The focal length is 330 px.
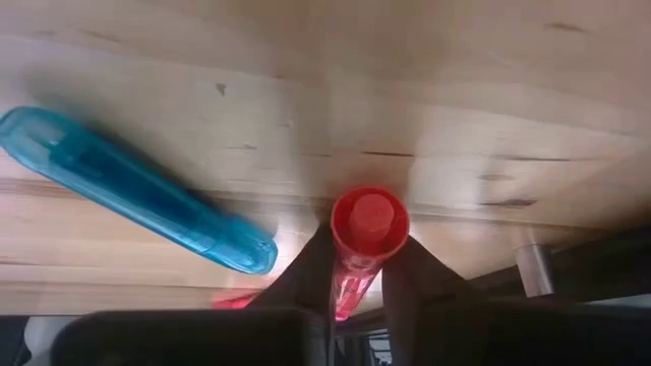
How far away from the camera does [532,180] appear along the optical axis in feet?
0.266

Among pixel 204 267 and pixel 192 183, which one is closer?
pixel 192 183

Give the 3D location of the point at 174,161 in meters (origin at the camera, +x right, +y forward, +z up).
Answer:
(-0.032, 0.070, 0.005)

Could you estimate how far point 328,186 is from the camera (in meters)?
0.082

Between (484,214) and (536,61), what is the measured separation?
0.201 feet

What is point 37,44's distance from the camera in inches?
1.72

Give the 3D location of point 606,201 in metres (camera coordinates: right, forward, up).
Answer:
(0.082, 0.094, -0.005)

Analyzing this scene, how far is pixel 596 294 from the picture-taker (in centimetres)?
11.3

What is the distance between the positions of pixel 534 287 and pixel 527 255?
0.012m

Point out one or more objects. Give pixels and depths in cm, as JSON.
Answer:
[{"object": "blue marker", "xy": [133, 191], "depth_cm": 7.3}, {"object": "red marker", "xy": [366, 233], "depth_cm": 8.1}, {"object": "tabletop", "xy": [488, 113], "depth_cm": 5.8}]

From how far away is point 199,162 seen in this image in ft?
0.232

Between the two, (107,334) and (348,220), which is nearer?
(107,334)

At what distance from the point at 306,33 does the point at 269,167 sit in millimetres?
35

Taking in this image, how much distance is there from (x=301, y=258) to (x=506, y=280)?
0.132m

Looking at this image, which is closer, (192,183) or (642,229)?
(192,183)

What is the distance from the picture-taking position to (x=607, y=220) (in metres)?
0.106

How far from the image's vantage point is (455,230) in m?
0.113

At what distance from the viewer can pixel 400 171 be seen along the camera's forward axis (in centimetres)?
7.6
